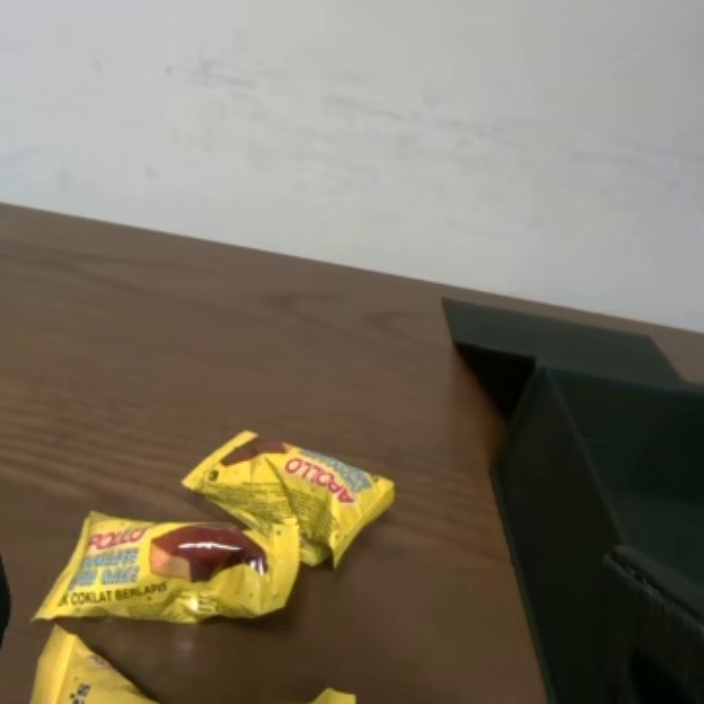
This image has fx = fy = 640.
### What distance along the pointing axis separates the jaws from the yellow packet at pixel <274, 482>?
6.9 inches

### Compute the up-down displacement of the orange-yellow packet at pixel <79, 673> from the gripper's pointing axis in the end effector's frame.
Down by 4.6 inches

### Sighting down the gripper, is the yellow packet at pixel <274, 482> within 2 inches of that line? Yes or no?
No

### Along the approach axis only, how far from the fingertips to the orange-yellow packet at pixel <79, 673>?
2.8 inches

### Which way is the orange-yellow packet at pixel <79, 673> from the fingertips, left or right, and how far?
Left by 2.8 inches

